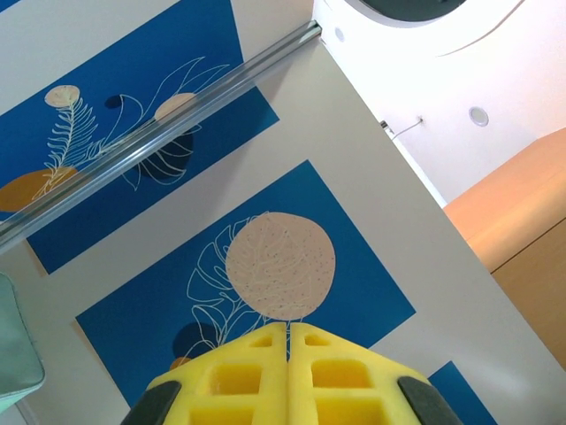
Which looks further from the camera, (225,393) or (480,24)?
(480,24)

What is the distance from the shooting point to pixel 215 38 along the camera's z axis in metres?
0.636

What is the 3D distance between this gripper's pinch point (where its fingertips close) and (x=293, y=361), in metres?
0.020

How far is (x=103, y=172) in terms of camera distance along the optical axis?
74.7 centimetres

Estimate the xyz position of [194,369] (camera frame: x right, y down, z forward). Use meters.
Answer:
(-0.018, 0.032, 0.069)

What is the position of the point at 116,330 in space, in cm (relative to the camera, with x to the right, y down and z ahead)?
(-36.0, 25.5, 74.3)

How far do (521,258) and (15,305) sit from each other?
4.006 feet

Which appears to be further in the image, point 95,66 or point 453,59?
point 453,59

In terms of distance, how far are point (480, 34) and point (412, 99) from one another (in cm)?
77.9

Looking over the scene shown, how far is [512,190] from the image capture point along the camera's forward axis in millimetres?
1232

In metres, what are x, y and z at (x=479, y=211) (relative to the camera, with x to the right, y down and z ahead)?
(0.717, -0.003, 1.263)

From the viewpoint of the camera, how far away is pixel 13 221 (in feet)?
2.410

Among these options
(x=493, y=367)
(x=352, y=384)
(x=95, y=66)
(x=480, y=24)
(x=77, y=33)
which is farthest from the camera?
(x=480, y=24)

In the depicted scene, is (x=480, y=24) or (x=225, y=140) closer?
(x=225, y=140)

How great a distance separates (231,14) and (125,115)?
27.6 cm

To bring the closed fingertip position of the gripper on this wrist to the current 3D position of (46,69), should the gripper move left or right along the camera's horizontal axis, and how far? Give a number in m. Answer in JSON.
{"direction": "left", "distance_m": 0.327}

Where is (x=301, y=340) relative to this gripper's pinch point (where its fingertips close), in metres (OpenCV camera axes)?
(0.003, -0.005, -0.012)

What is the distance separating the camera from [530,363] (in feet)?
2.469

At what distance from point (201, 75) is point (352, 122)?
349 millimetres

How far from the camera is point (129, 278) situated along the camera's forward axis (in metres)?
0.756

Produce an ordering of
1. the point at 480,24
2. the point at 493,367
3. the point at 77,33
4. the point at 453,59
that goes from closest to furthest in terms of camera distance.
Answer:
the point at 77,33, the point at 493,367, the point at 480,24, the point at 453,59

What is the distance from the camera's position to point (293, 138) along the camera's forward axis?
2.617ft

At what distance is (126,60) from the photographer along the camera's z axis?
54.8 centimetres

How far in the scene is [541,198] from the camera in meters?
1.042

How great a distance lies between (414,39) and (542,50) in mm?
857

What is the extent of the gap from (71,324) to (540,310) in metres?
1.174

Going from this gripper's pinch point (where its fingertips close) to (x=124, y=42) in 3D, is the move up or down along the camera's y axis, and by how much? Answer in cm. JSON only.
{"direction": "up", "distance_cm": 28.7}
